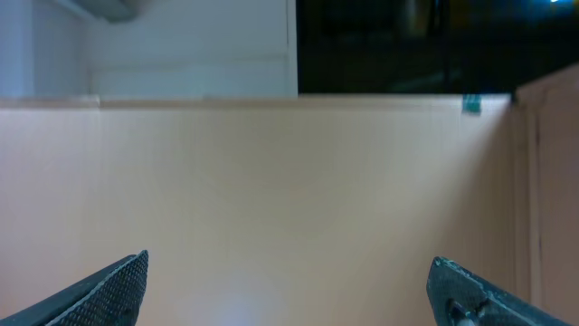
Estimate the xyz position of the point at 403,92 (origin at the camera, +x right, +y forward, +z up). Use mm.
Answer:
(949, 2388, 565)

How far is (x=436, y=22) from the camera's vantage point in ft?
7.748

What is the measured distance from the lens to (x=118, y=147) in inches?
31.06

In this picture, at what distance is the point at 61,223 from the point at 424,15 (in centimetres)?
270.8

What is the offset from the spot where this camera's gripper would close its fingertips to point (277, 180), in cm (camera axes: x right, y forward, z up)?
(-2.5, 67.6, -1.4)

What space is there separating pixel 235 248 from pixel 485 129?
0.720m

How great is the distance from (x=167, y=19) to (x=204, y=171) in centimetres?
215.9

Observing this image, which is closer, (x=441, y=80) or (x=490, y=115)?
(x=490, y=115)

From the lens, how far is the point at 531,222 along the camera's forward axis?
730mm

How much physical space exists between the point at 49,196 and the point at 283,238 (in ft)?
2.133

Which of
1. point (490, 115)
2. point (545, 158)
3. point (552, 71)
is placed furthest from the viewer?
point (552, 71)

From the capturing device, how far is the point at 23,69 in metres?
2.022

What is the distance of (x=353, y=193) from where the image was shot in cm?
76.2

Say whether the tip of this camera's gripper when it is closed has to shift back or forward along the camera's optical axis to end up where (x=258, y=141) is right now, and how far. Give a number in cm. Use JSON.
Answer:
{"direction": "forward", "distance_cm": 68.0}

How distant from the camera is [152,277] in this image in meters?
0.777

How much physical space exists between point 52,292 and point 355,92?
221.1 centimetres

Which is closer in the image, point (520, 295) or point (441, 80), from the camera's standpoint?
point (520, 295)

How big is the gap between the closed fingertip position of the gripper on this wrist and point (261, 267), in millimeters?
715

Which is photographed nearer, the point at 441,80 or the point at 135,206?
the point at 135,206

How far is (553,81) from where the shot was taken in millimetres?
667

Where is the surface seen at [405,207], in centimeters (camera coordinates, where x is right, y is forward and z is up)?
(30.7, 75.5, -11.8)

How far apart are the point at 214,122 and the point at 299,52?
1.835 meters

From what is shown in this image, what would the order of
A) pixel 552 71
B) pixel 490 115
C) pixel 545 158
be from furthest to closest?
pixel 552 71 → pixel 490 115 → pixel 545 158

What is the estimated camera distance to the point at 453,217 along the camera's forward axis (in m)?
0.749

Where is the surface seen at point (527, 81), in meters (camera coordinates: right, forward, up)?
(1.921, 2.313, 0.645)

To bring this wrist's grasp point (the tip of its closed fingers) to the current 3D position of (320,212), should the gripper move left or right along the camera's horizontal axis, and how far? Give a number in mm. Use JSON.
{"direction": "right", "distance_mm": 88}

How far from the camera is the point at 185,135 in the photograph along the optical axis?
782 millimetres
